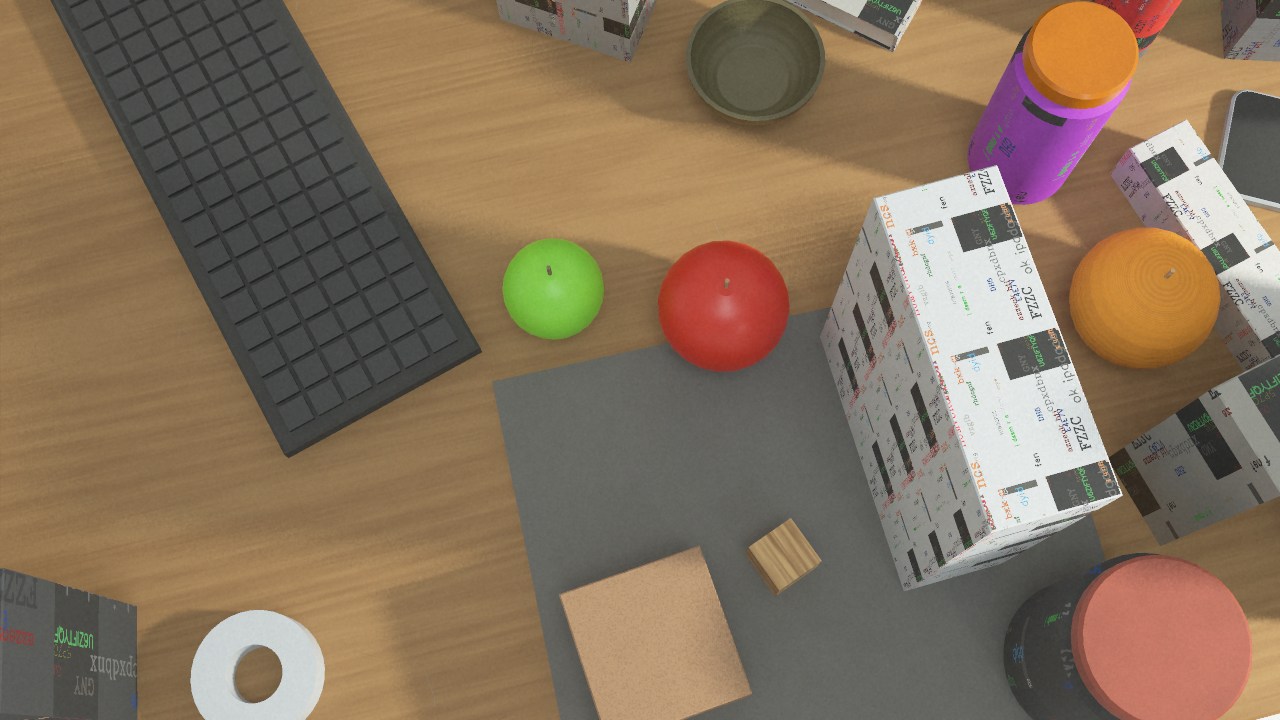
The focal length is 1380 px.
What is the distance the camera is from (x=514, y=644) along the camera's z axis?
788 millimetres

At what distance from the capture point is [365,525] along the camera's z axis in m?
0.808

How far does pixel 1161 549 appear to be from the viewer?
2.618 ft

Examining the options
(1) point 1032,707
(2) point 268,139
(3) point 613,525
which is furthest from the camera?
(2) point 268,139

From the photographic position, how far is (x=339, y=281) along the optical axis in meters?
0.832

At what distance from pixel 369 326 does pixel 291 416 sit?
7.0cm

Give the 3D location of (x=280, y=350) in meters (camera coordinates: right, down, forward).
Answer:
(-0.214, -0.006, 0.824)

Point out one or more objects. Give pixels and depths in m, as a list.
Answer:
- keyboard (272, 206): 0.847 m

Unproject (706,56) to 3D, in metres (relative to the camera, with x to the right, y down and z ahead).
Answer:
(0.042, -0.192, 0.876)

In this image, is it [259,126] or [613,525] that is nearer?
[613,525]

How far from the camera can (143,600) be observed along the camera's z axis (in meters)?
0.798

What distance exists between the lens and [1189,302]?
0.763 metres

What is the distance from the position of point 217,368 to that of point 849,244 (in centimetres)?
39.2

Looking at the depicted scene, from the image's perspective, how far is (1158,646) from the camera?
645 millimetres

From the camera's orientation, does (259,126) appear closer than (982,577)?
No

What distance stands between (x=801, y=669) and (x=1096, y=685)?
185mm

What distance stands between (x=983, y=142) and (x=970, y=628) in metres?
0.284

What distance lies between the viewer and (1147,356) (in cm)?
77.7
